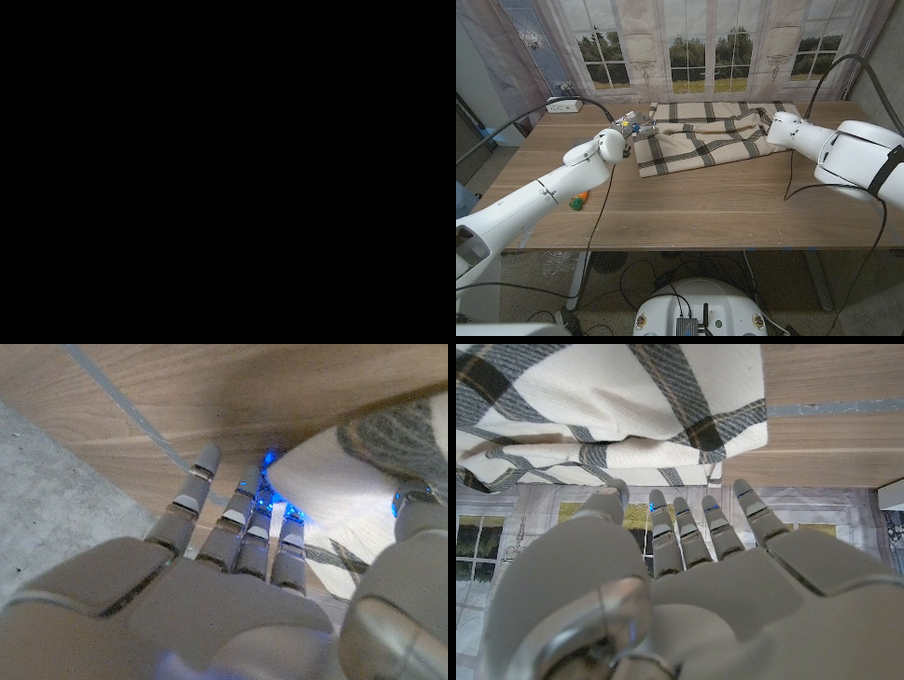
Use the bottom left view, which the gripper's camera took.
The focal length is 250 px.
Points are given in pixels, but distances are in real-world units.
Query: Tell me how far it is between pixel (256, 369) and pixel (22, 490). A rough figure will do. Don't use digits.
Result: Thirty-seven centimetres
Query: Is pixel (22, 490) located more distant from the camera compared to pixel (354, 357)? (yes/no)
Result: Yes
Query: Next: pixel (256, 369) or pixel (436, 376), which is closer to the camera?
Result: Pixel (436, 376)
